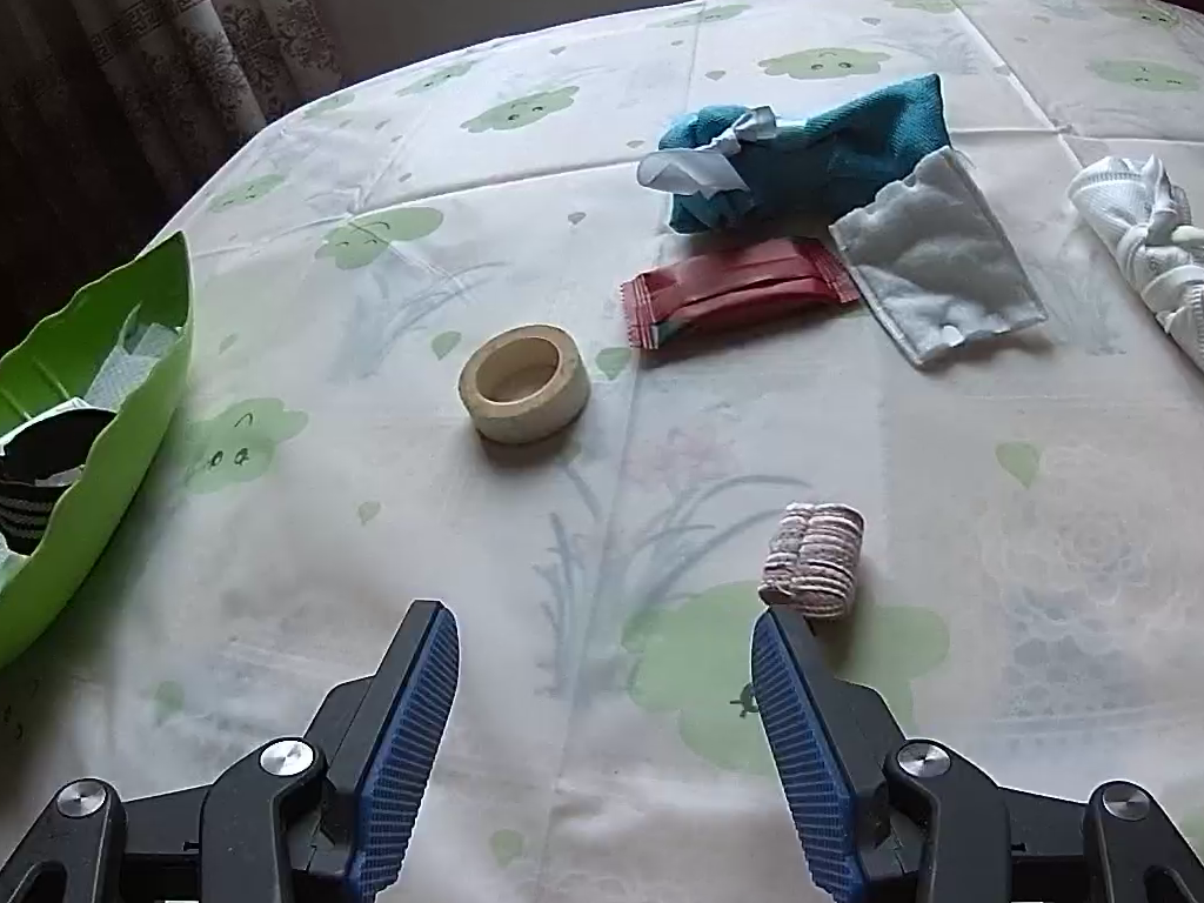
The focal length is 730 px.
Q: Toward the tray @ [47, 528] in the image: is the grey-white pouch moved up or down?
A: Down
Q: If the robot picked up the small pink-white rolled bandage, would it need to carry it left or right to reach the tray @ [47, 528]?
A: Left
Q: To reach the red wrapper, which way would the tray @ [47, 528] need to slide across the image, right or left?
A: Right
